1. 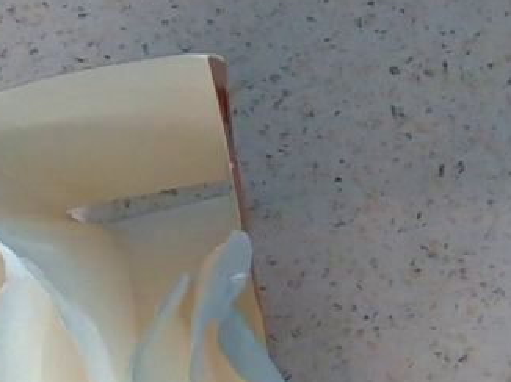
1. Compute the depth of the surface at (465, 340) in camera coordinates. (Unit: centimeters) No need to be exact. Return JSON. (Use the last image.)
{"result_cm": 21}
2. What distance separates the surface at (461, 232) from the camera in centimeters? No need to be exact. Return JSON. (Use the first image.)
{"result_cm": 21}
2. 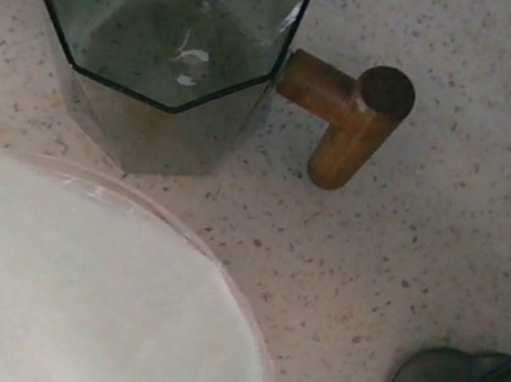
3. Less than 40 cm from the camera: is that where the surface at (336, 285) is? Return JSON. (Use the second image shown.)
{"result": true}
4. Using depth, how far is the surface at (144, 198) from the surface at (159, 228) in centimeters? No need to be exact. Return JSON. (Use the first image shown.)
{"result_cm": 1}
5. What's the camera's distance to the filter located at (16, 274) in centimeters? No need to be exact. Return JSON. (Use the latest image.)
{"result_cm": 11}
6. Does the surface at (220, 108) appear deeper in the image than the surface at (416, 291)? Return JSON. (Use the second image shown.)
{"result": false}
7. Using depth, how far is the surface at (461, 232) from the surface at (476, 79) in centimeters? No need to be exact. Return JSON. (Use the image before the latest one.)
{"result_cm": 6}
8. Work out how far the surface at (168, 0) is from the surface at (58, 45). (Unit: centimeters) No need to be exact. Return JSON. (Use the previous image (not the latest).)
{"result_cm": 4}
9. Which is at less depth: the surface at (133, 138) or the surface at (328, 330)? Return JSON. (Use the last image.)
{"result": "surface at (133, 138)"}
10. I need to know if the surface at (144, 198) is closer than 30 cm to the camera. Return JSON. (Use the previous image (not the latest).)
{"result": true}
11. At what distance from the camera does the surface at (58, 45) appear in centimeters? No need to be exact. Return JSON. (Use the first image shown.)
{"result_cm": 23}
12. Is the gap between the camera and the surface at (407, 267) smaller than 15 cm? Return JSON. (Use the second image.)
{"result": false}
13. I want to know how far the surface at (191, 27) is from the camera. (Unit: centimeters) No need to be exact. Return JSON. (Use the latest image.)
{"result_cm": 29}
